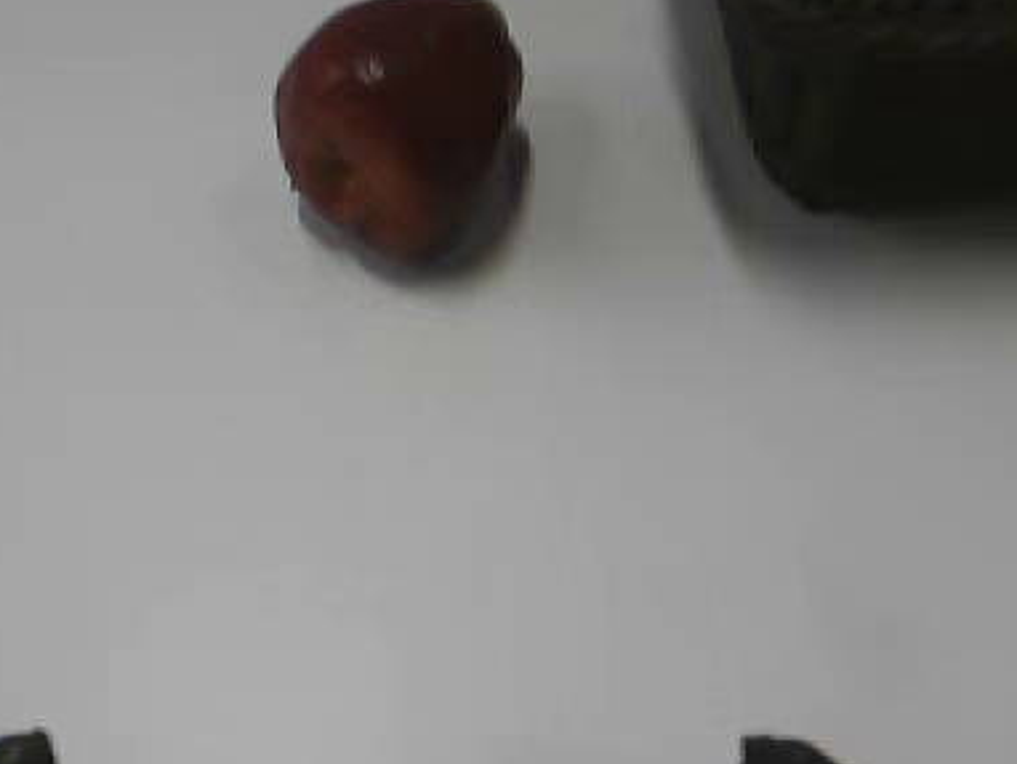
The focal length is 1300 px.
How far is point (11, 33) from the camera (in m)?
0.488
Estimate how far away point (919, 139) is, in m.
0.380
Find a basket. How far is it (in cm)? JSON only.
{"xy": [954, 113], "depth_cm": 36.6}
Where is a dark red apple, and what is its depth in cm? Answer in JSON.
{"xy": [403, 118], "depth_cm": 37.4}
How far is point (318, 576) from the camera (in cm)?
37.4
